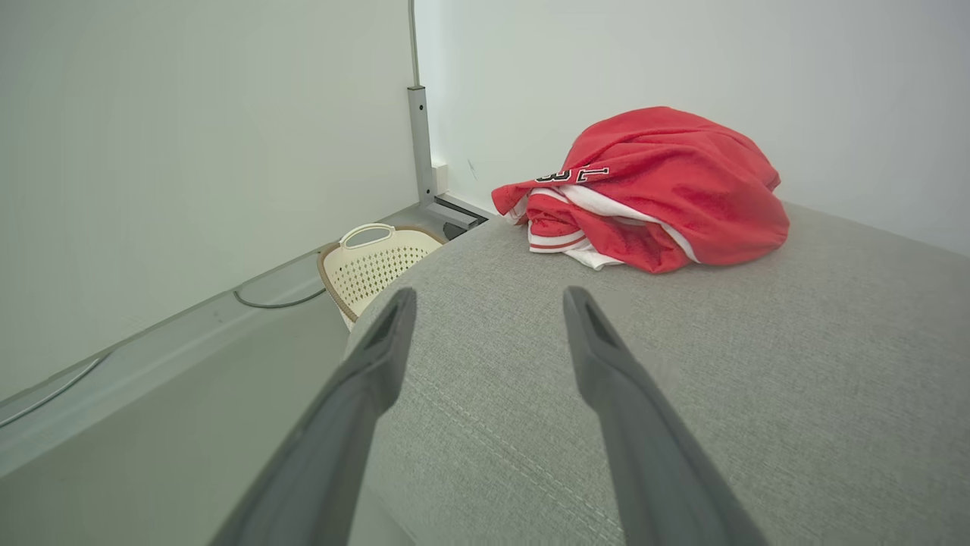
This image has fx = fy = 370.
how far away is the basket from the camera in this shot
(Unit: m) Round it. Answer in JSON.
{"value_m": 0.82}
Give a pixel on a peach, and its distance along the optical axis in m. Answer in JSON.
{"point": null, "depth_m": null}
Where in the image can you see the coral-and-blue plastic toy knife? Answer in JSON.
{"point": null}
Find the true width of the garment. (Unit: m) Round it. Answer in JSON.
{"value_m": 0.27}
